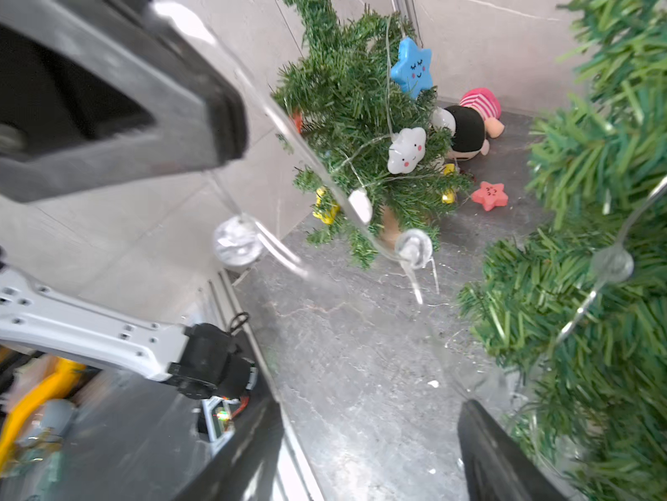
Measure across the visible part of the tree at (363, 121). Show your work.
Physical span ≈ 17.5 cm
Edges: (308, 143), (436, 94)
Span in pixels = sqrt((436 - 308)^2 + (143 - 94)^2) = 137 px
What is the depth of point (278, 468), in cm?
39.1
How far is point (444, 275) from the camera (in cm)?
46.1
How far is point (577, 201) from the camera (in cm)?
10.9
